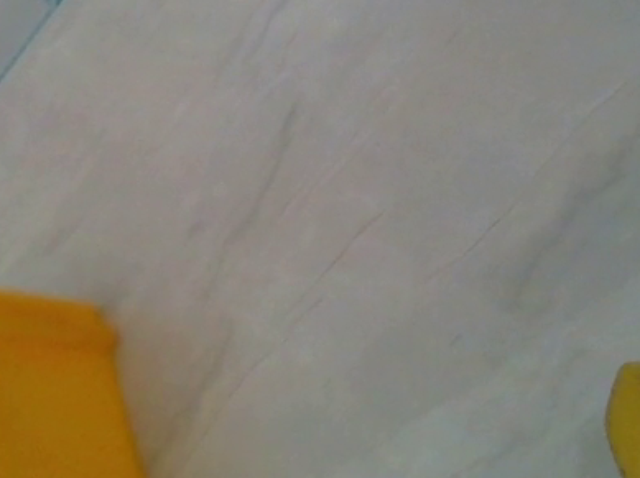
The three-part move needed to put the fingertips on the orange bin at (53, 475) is 8.4 centimetres to the left, 14.0 centimetres down and 9.4 centimetres forward.
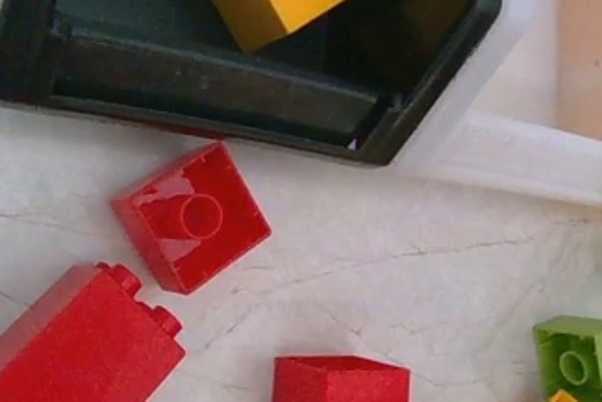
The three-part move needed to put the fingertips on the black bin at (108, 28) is 5.7 centimetres to the left, 1.6 centimetres up and 9.8 centimetres forward.
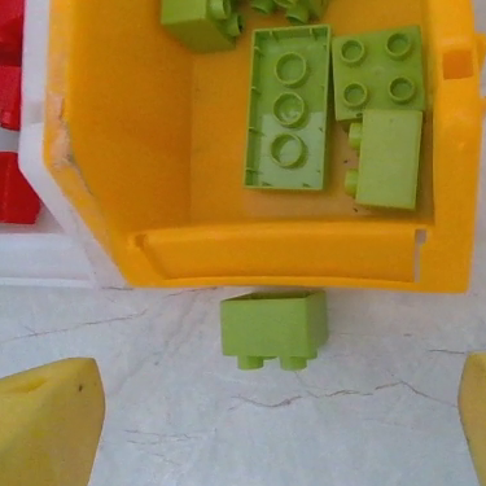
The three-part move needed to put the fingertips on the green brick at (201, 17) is 2.8 centimetres to the left, 4.7 centimetres up and 13.0 centimetres forward.
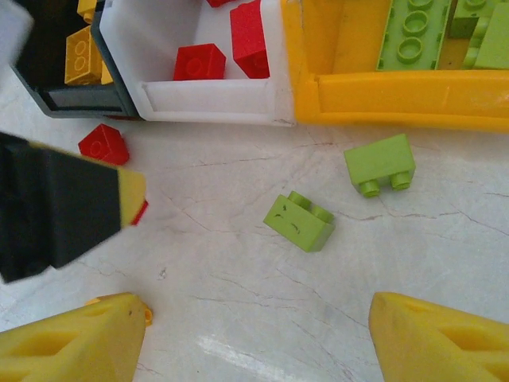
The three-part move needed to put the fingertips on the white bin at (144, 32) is 7.6 centimetres to the left, 7.7 centimetres up and 17.3 centimetres forward.
